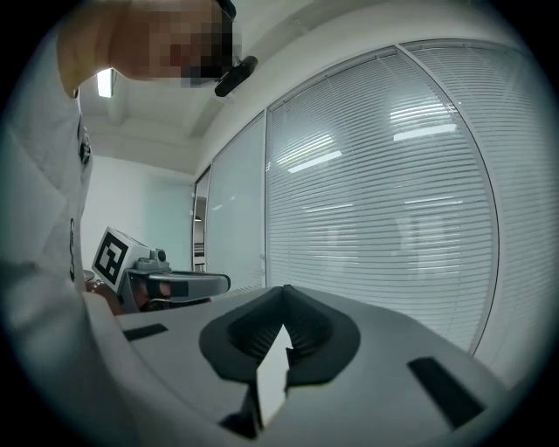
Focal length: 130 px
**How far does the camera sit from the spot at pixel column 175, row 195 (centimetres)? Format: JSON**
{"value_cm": 201.9}

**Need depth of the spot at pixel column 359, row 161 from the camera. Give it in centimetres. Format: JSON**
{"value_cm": 48.7}

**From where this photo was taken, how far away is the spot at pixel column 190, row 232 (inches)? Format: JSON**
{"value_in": 83.9}

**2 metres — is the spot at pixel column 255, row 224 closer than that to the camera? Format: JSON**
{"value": true}

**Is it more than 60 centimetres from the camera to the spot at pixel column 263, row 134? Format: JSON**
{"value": true}

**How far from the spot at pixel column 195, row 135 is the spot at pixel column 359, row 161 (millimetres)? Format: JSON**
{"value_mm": 3314}

